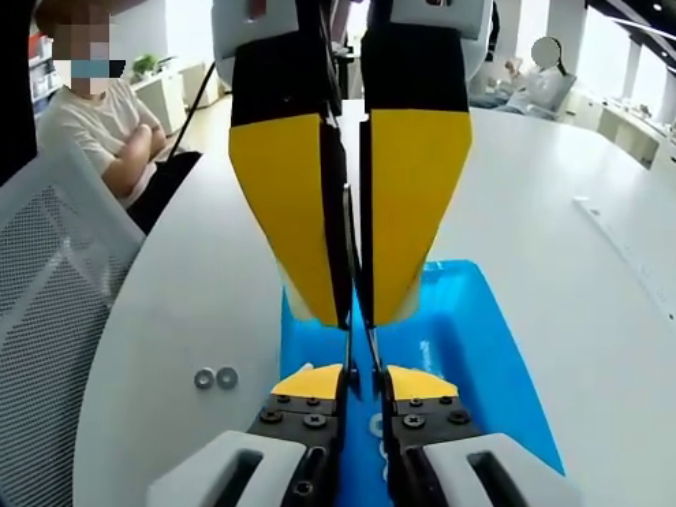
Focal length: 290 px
depth at the surface at (200, 111) = 334.4 centimeters.
the surface at (477, 365) distance from viewpoint = 15.5 centimeters.
camera depth of the surface at (243, 280) = 23.6 centimeters.
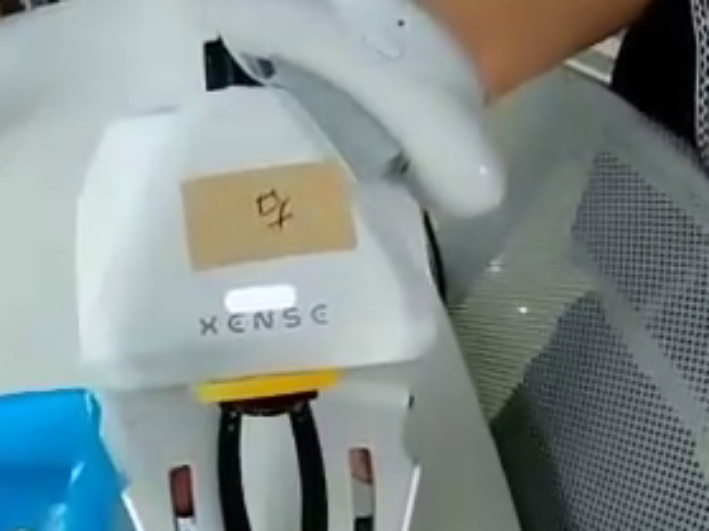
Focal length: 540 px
depth at the surface at (316, 90) = 9.1 centimeters.
the surface at (570, 158) distance from viewpoint = 30.5 centimeters.
camera depth of the surface at (224, 189) = 8.2 centimeters.
